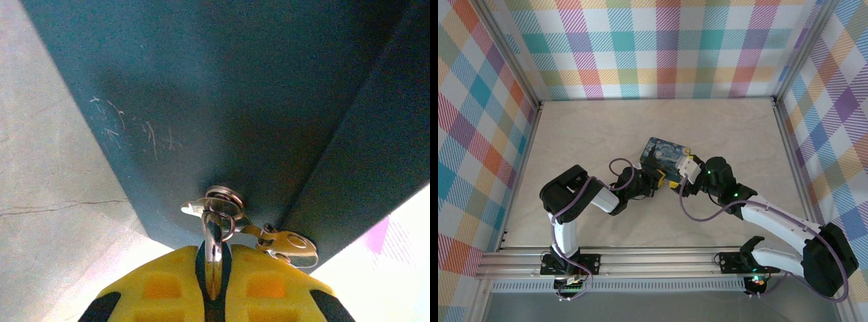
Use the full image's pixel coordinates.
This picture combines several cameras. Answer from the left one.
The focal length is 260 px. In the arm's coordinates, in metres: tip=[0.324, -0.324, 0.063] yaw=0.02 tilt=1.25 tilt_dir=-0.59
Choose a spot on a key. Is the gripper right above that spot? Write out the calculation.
Key: at (213, 235)
Going straight down, the gripper lands at: (110, 217)
Gap right in the image ≈ 0.002 m
Gap up in the image ≈ 0.024 m, ignoring height (the point only appears below the landing spot because of the viewpoint)
Image right, in the arm's axes = (cos(yaw), sin(yaw)) = (cos(0.02), sin(0.02)) = (1.000, 0.020)
Image up, in the arm's axes = (-sin(yaw), cos(yaw)) = (-0.020, 1.000)
Move = gap right · image right + gap up · image up = 0.002 · (1.000, 0.020) + 0.024 · (-0.020, 1.000) = (0.002, 0.024) m
Goal = tip + move = (0.324, -0.324) + (0.002, 0.024) = (0.326, -0.300) m
Length of the move = √(0.002² + 0.024²) = 0.024 m
Lined up (within 0.02 m)? 0.024 ≥ 0.02, so no
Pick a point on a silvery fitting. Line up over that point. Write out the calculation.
Silvery fitting: at (225, 197)
Going straight down, the gripper lands at: (110, 217)
Gap right in the image ≈ 0.013 m
Gap up in the image ≈ 0.029 m
Image right, in the arm's axes = (cos(yaw), sin(yaw)) = (cos(0.02), sin(0.02)) = (1.000, 0.020)
Image up, in the arm's axes = (-sin(yaw), cos(yaw)) = (-0.020, 1.000)
Move = gap right · image right + gap up · image up = 0.013 · (1.000, 0.020) + 0.029 · (-0.020, 1.000) = (0.012, 0.029) m
Goal = tip + move = (0.324, -0.324) + (0.012, 0.029) = (0.336, -0.295) m
Length of the move = √(0.012² + 0.029²) = 0.031 m
Lined up to begin with (within 0.02 m)? 0.031 ≥ 0.02, so no
